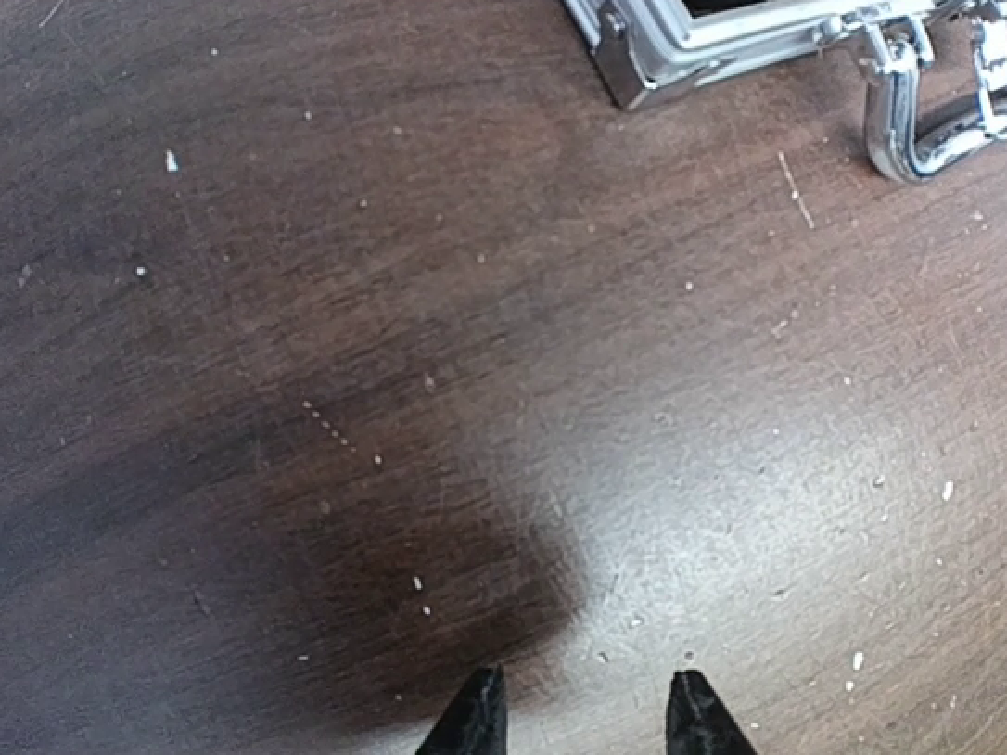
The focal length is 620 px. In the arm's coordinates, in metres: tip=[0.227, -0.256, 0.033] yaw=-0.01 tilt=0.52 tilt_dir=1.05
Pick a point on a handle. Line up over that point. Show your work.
Handle: at (894, 52)
Spot straight below the gripper: (551, 642)
Offset right in the picture ≈ 0.064 m
Offset up in the picture ≈ 0.121 m
Picture right, in the arm's axes = (cos(yaw), sin(yaw)) = (cos(-0.01), sin(-0.01)) = (1.000, -0.010)
Picture up, in the arm's axes = (-sin(yaw), cos(yaw)) = (0.010, 1.000)
Move = offset right × picture right + offset up × picture up = 0.064 × (1.000, -0.010) + 0.121 × (0.010, 1.000) = (0.065, 0.120) m
Goal = tip + move = (0.227, -0.256) + (0.065, 0.120) = (0.292, -0.136) m
Distance to move = √(0.065² + 0.120²) = 0.136 m
Lined up before the move (within 0.02 m)? 0.136 ≥ 0.02, so no
